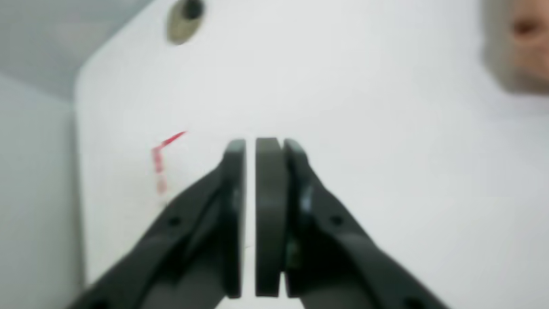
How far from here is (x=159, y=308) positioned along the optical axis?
67 millimetres

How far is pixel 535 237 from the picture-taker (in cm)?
22.7

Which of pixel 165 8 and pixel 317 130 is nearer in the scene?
pixel 317 130

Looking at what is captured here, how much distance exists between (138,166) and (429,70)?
1.148 ft

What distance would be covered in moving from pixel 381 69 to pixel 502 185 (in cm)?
13.1

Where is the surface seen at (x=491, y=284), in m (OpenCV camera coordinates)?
(0.137, 0.083, 0.232)

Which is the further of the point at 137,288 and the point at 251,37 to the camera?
the point at 251,37

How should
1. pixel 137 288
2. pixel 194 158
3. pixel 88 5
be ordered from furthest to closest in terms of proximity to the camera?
pixel 88 5, pixel 194 158, pixel 137 288

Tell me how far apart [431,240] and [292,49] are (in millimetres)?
222

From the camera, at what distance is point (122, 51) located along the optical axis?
579mm

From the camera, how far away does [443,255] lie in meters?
0.251

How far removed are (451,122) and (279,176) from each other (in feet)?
0.718

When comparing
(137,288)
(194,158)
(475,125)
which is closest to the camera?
(137,288)

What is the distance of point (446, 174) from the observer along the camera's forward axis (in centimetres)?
26.5

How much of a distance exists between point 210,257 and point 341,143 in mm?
246

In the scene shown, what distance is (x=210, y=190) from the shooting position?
9.3 cm

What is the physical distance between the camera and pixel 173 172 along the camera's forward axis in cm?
42.3

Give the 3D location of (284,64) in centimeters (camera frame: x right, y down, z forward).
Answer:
(1.0, -8.9, 38.0)

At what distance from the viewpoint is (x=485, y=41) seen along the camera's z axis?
0.277 m

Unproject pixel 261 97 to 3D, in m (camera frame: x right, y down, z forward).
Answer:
(-0.014, -0.058, 0.384)

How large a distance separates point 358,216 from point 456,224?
0.069 meters

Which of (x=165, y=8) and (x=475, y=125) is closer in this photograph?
(x=475, y=125)

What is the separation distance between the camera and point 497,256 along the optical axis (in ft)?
0.769
